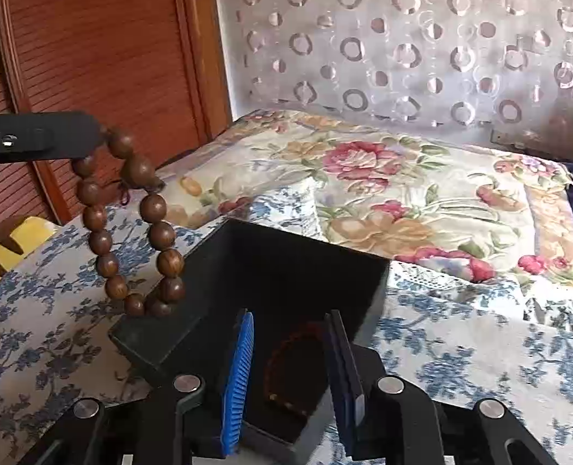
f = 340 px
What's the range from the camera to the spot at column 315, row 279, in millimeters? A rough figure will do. 231 millimeters
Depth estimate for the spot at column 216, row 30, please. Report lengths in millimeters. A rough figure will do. 1920 millimeters
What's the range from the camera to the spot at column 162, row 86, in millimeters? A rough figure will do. 1079 millimeters
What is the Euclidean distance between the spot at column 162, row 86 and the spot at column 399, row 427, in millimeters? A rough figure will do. 1261 millimeters
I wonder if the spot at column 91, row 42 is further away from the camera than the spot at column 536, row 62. no
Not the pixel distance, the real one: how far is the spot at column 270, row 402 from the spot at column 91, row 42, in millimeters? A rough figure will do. 1057 millimeters
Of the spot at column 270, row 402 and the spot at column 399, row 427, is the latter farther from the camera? no
